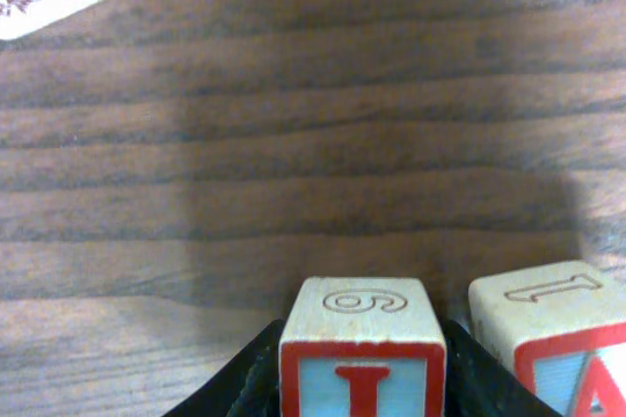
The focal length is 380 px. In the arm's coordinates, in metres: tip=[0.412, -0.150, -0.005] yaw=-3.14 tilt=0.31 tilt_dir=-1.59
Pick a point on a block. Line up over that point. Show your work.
Block: pixel (363, 349)
Spot straight below the gripper: (356, 341)
Gap right in the picture ≈ 0.001 m
Gap up in the picture ≈ 0.012 m (measured parallel to the ground, though from here the point appears below the landing spot)
Picture right, in the arm's axes = (cos(yaw), sin(yaw)) = (cos(-3.14), sin(-3.14)) = (-1.000, -0.002)
Picture up, in the arm's axes = (-sin(yaw), cos(yaw)) = (0.002, -1.000)
Move = gap right × picture right + gap up × picture up = 0.001 × (-1.000, -0.002) + 0.012 × (0.002, -1.000) = (-0.001, -0.012) m
New position = tip + move = (0.412, -0.150) + (-0.001, -0.012) = (0.411, -0.162) m
Length of the move = √((-0.001)² + (-0.012)²) = 0.012 m
Lined up before moving (within 0.02 m)? 0.012 < 0.02, so yes
